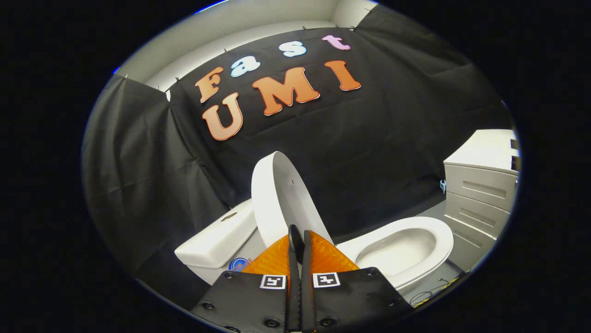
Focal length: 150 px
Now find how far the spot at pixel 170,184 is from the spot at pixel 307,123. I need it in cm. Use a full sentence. The Euclidean distance from the spot at pixel 307,123 to the spot at pixel 170,184 measures 104.2 cm.
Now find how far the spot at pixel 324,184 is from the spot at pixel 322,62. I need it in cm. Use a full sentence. The Euclidean distance from the spot at pixel 322,62 to the spot at pixel 324,184 measures 101.7 cm.
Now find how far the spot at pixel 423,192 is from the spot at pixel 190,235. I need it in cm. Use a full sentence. The Euclidean distance from the spot at pixel 190,235 to the spot at pixel 423,192 measures 181.1 cm.
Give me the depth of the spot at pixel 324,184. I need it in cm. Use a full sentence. Looking through the camera, the spot at pixel 324,184 is about 97.1 cm away.
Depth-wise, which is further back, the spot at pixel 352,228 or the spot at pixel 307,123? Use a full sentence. Between the spot at pixel 352,228 and the spot at pixel 307,123, the object deeper in the scene is the spot at pixel 352,228.
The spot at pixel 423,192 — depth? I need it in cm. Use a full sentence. The z-distance from the camera to the spot at pixel 423,192 is 95.2 cm.
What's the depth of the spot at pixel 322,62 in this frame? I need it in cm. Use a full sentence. The spot at pixel 322,62 lies at roughly 80.3 cm from the camera.
